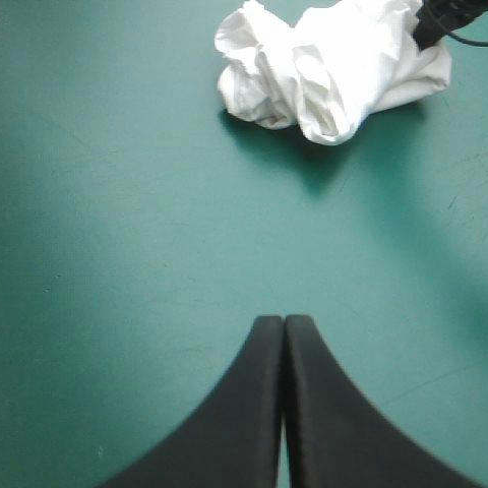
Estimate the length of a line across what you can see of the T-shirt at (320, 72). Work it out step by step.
Real size: about 22.9 cm
Opposite edges: (222, 72), (449, 72)
Apparent size = 449 - 222 = 227 px
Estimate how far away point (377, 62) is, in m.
0.461
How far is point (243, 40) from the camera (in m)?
0.487
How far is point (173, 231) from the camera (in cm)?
45.9
